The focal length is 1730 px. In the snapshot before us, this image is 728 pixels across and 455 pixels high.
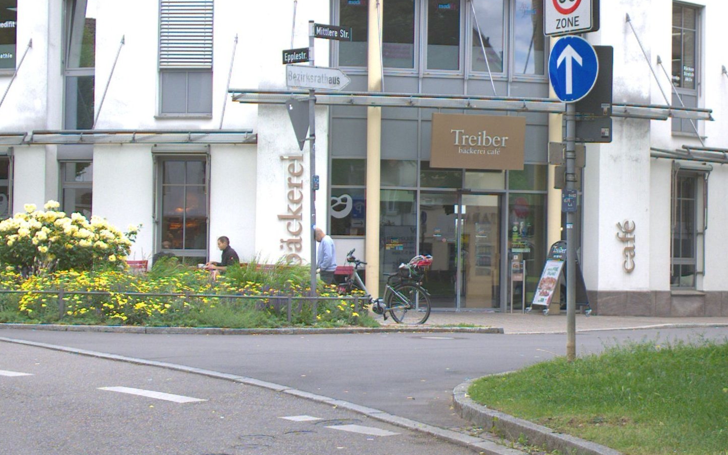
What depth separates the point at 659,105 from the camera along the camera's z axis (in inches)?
1340

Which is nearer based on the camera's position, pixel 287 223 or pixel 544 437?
pixel 544 437

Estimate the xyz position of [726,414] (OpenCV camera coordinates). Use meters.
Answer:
(2.23, 1.15, 10.65)

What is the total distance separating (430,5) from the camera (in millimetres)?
32715

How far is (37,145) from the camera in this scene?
33808mm

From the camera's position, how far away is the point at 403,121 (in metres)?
32.6

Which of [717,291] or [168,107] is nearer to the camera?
[168,107]

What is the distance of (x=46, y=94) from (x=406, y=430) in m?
22.8

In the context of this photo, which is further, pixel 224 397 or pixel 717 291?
pixel 717 291

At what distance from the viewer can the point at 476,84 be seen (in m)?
32.9

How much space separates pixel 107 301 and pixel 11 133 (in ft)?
39.0

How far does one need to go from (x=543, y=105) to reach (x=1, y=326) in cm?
1228

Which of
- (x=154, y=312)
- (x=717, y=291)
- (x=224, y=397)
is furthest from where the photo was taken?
(x=717, y=291)

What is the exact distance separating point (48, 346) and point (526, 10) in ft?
52.1

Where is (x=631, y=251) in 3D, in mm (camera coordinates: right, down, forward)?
(5203, 467, 33610)

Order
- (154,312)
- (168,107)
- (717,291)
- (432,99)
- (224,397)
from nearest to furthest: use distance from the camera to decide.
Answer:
(224,397), (154,312), (432,99), (168,107), (717,291)

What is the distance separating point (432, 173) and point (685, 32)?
635cm

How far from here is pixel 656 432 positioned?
1029 centimetres

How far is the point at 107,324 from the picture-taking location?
74.2 ft

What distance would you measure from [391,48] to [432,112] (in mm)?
1446

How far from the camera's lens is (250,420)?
12.9 m

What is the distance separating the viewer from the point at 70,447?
11.5m

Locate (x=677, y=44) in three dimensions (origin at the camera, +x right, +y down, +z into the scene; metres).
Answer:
(6.27, -3.64, 34.68)
